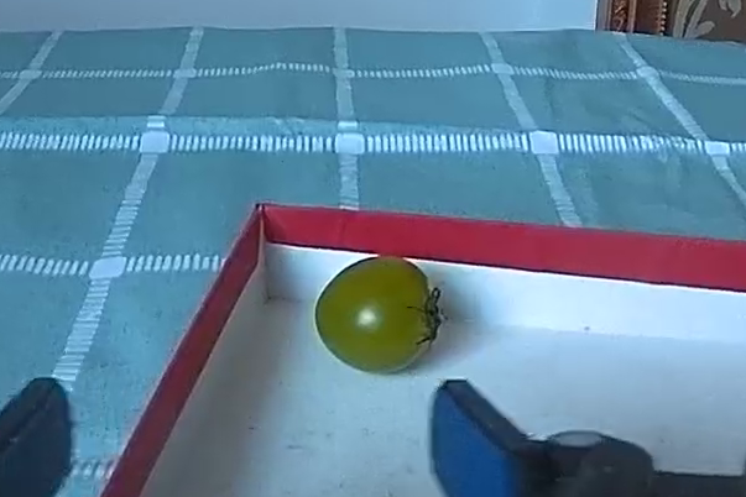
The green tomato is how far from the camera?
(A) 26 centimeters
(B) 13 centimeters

(A) 26 centimeters

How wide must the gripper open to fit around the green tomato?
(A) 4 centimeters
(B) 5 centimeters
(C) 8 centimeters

(A) 4 centimeters

